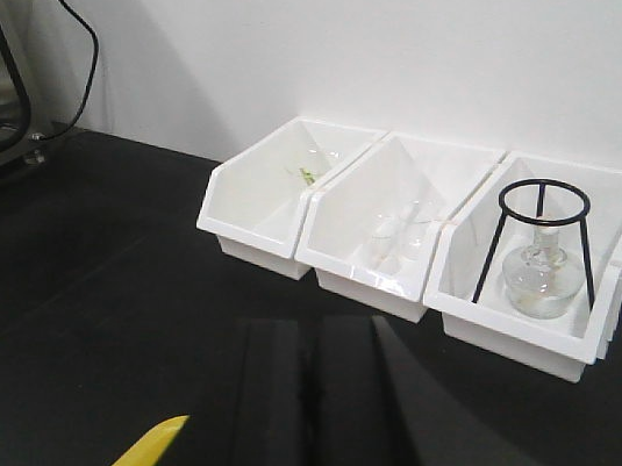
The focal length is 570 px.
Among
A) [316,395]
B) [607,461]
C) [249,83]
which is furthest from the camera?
[249,83]

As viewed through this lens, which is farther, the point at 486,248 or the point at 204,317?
the point at 204,317

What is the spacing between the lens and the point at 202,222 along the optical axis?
73.2cm

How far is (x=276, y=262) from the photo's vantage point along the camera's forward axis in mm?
708

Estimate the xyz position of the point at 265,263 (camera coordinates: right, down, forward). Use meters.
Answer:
(-0.057, 0.038, 0.726)

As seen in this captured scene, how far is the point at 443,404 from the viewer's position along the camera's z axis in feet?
0.280

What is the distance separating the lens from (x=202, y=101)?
959 millimetres

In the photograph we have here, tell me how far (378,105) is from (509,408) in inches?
16.32

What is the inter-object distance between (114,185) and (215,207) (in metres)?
0.334

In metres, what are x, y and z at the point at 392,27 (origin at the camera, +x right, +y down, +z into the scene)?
(0.099, -0.250, 0.690)

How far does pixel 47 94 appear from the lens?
122.9cm

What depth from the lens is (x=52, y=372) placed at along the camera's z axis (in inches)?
24.75

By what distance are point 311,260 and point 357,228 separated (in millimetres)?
107

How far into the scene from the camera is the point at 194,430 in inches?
3.24

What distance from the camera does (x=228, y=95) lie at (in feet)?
3.011

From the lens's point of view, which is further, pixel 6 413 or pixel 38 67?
pixel 38 67

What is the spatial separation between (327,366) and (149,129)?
3.481 feet

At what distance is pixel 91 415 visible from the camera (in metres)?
0.574

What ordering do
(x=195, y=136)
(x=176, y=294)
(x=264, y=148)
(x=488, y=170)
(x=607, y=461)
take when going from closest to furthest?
(x=607, y=461)
(x=488, y=170)
(x=176, y=294)
(x=264, y=148)
(x=195, y=136)

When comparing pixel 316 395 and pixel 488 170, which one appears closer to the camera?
pixel 316 395

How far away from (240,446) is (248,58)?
0.830 metres

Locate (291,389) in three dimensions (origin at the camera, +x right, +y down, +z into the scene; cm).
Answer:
(-0.3, 2.4, 8.9)

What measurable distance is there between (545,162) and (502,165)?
4.9 cm
